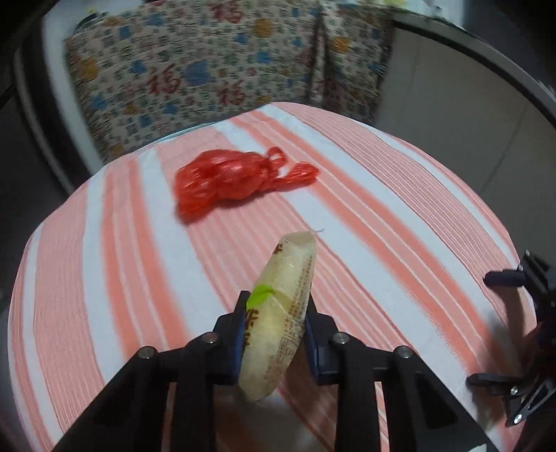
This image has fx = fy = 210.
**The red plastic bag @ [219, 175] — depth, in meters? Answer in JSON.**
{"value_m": 0.148}

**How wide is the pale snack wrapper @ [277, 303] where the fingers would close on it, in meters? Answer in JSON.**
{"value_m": 0.028}

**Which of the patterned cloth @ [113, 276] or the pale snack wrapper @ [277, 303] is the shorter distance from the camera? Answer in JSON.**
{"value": "pale snack wrapper"}

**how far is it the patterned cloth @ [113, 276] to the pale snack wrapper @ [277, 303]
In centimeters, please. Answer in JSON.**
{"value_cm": 13.0}

